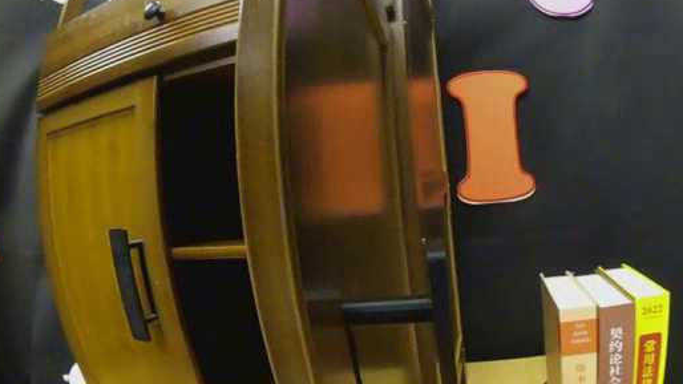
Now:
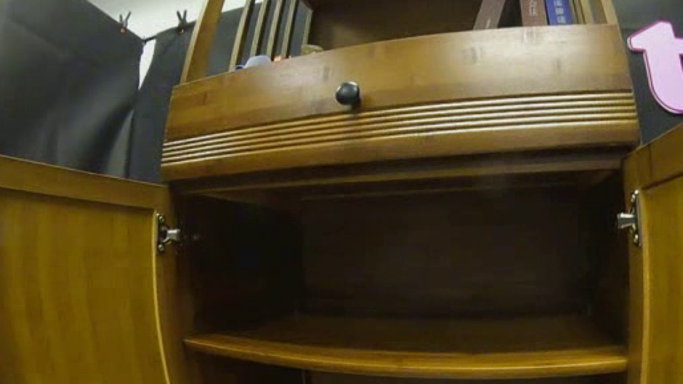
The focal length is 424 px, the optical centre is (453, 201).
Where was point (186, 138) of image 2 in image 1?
[53, 73]
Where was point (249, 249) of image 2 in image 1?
hidden
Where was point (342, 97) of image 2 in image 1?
[148, 14]
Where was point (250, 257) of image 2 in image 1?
hidden
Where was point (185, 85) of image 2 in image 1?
[57, 31]
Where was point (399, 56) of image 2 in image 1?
out of view
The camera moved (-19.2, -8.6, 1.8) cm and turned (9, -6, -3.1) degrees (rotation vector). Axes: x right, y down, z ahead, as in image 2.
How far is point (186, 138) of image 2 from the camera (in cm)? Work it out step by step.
Same point in image 1: (53, 73)
Lens distortion: too large to triangulate
Depth by eye ≈ 45.2 cm
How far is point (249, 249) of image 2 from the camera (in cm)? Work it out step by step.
Same point in image 1: hidden, so can't triangulate
Depth by eye ≈ 64.9 cm
